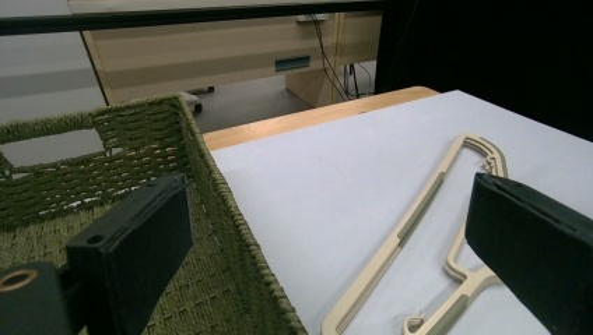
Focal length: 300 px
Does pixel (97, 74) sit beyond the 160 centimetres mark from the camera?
no
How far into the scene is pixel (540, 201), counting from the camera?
7.2 centimetres
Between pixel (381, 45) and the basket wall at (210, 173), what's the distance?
145.4 centimetres
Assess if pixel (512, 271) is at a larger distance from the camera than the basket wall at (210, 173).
no
